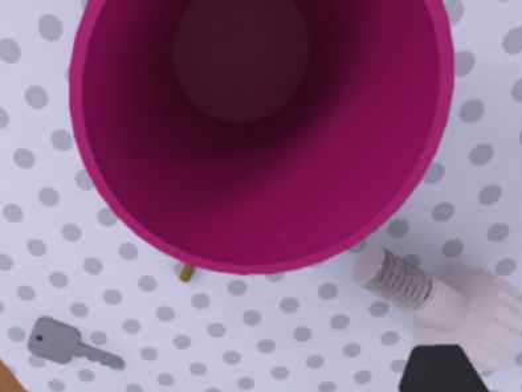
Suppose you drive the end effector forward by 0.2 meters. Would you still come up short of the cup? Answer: No
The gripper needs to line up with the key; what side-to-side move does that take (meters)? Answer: Maybe 0.058 meters left.
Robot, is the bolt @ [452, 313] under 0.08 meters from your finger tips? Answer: No
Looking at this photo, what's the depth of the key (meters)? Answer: 0.275 meters.
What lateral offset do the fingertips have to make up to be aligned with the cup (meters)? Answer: 0.038 meters right.
